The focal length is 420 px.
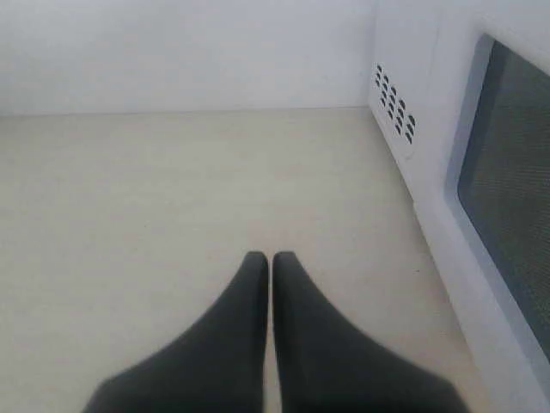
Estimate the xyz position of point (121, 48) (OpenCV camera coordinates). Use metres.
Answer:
(-0.217, -0.198, 0.609)

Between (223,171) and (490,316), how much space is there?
1.113 feet

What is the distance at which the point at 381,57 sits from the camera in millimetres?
562

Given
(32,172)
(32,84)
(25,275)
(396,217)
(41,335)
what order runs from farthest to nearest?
(32,84) > (32,172) > (396,217) > (25,275) > (41,335)

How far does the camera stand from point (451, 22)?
33.2 cm

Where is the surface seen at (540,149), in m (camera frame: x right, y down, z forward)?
(0.148, -0.021, 0.237)

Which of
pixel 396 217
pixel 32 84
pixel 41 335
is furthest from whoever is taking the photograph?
pixel 32 84

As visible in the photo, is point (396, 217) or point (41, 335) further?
point (396, 217)

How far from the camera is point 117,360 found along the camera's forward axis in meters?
0.31

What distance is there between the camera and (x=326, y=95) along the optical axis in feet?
2.15

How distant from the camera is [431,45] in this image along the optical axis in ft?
1.23

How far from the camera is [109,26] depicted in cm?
59.0

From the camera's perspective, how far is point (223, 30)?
0.59 m

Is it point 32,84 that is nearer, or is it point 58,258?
point 58,258

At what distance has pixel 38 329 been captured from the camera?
338mm

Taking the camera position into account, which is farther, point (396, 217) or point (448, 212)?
point (396, 217)

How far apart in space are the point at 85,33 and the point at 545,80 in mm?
570

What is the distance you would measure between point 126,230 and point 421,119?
31.3cm

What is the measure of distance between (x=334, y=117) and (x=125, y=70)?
1.044 feet

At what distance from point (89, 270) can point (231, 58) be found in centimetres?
36.4

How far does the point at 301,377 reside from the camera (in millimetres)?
57

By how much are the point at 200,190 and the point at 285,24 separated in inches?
10.65

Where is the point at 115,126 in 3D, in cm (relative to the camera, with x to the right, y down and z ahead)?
(-23.9, -9.2, 64.4)
